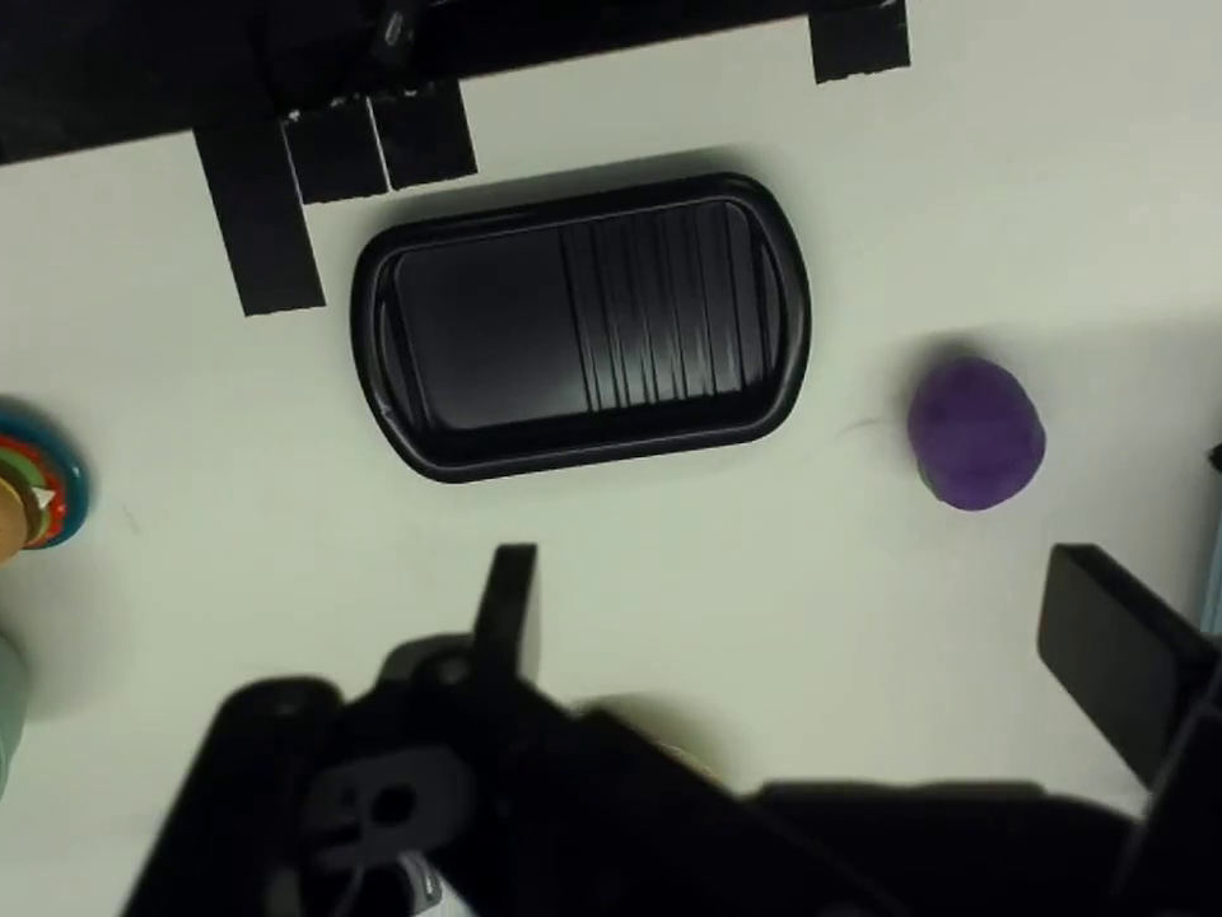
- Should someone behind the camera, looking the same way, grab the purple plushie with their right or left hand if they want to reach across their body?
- Left.
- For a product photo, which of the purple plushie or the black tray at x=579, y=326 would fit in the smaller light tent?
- The purple plushie.
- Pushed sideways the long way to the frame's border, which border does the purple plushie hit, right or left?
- Left.
